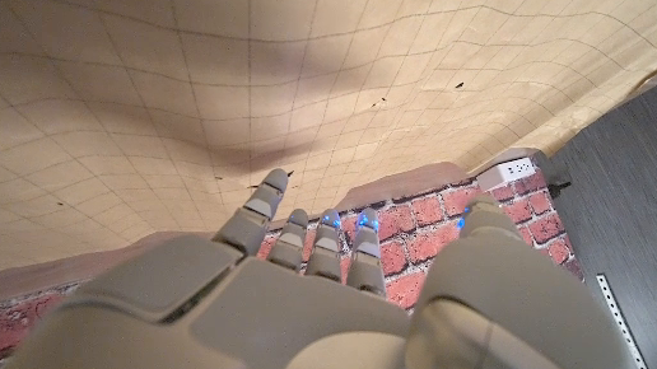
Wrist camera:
the camera and the paper seen at (195, 74) more than 2.7 inches apart? Yes or no?
yes
Camera distance of the spot at (380, 65) (inches)?
7 inches
What depth would a depth sensor at the camera report for the spot at (559, 199) (inches)?
64 inches
